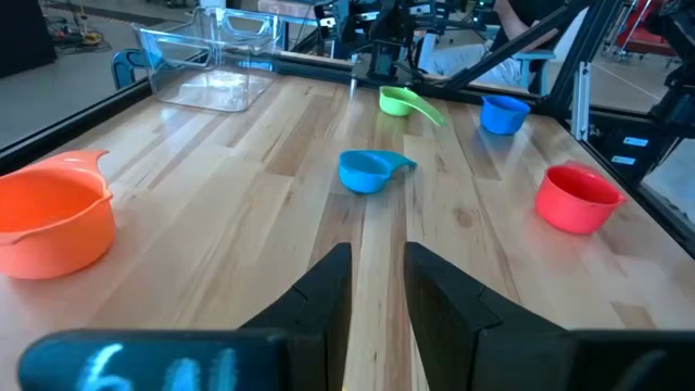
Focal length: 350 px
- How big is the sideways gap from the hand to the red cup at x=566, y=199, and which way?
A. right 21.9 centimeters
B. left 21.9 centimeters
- A
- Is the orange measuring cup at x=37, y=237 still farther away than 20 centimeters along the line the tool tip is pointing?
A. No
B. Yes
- A
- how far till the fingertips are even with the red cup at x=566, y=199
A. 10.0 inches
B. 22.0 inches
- A
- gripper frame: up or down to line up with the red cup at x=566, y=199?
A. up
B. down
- B
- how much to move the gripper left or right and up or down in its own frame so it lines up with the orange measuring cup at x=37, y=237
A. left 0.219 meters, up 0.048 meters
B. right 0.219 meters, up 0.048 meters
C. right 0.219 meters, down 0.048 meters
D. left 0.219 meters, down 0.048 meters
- D
